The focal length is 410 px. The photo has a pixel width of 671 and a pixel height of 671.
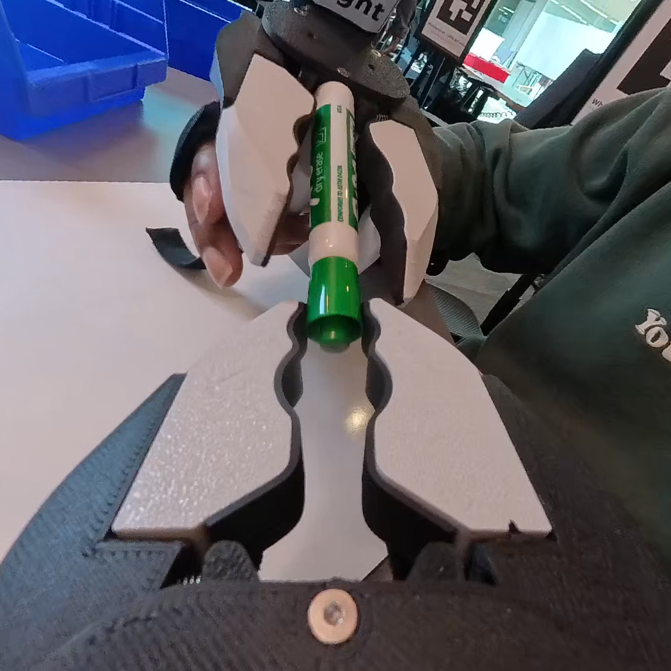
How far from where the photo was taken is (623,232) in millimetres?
300

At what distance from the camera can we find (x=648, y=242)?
0.941ft

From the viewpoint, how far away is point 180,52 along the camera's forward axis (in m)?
0.607

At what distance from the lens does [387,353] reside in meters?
0.101

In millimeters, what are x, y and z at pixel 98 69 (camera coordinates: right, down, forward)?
(-196, -220, 339)

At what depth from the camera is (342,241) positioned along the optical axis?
0.134 metres

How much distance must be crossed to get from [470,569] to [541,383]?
28.2 centimetres

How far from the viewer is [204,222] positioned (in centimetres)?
16.6

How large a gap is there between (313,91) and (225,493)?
0.557ft

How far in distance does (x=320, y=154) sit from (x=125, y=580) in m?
0.142

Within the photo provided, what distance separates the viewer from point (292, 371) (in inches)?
3.99

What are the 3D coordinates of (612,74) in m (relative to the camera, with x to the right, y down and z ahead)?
(0.427, -0.405, 0.637)

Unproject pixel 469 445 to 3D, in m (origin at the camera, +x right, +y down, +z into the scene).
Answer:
(0.025, 0.020, 0.078)

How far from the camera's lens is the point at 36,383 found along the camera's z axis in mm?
189

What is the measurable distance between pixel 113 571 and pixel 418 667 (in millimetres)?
42

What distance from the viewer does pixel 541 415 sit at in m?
0.297
